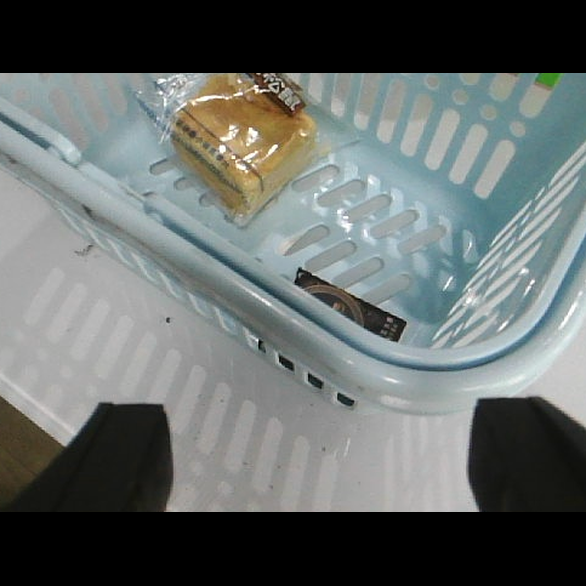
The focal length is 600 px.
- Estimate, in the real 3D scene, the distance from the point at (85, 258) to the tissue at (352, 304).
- approx. 182mm
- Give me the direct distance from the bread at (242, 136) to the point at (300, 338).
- approx. 231mm
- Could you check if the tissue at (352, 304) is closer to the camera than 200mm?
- no
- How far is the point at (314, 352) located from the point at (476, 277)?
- approx. 208mm
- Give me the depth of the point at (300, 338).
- approx. 186mm
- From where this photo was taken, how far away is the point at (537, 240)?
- approx. 246mm
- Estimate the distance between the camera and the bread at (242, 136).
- approx. 384mm
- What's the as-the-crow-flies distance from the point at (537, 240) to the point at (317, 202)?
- approx. 198mm
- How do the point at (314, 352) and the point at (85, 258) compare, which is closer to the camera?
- the point at (314, 352)
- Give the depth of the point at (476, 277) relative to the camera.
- approx. 363mm
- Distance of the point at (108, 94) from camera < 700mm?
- yes
